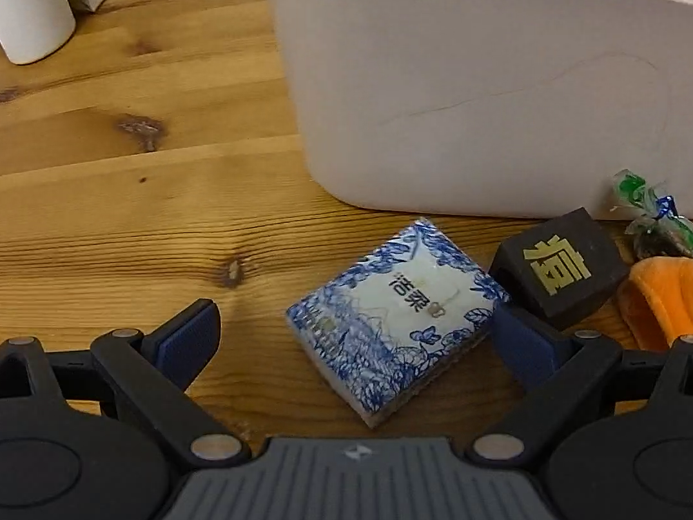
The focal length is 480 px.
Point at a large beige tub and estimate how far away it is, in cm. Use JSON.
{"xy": [487, 106], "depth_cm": 14.0}
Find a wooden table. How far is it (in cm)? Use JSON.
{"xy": [100, 170], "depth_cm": 22.8}
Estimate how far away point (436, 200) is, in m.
0.185
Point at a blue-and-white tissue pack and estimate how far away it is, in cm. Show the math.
Location: (397, 319)
Edges: (354, 264), (443, 370)
Size in pixels = sqrt((443 - 354)^2 + (370 - 264)^2) = 138 px
Actual size ≈ 4.7 cm
Depth = focal length * actual size / size in pixels = 480 * 4.7 / 138 = 16.3 cm
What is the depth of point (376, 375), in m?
0.140
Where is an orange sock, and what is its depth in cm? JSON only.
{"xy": [673, 299], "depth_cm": 12.6}
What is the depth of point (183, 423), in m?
0.065
